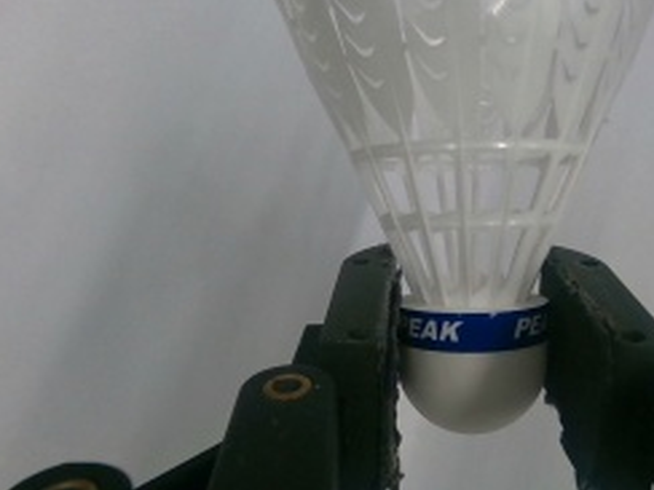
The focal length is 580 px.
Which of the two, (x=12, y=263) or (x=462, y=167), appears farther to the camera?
(x=12, y=263)

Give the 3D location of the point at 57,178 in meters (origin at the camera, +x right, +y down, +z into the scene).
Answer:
(-0.083, -0.021, 0.199)

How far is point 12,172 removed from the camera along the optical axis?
0.20m

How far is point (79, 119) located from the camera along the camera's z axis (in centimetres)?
20.3

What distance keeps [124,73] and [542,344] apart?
0.569 feet

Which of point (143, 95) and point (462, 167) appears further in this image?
point (143, 95)

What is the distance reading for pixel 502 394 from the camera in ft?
0.26

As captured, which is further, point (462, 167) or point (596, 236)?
point (596, 236)

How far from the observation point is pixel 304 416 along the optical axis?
65 mm

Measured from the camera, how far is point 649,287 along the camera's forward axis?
0.17m

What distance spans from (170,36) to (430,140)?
0.16 m

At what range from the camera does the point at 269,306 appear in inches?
7.25

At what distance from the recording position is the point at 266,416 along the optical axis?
6.6 cm

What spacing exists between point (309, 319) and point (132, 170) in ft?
0.25

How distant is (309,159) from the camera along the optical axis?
0.638 feet

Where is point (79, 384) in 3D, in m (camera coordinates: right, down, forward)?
(-0.072, 0.041, 0.184)

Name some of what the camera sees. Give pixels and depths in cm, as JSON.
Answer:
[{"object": "white shuttlecock", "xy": [473, 148], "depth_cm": 6.8}]

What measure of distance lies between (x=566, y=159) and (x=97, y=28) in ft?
0.61
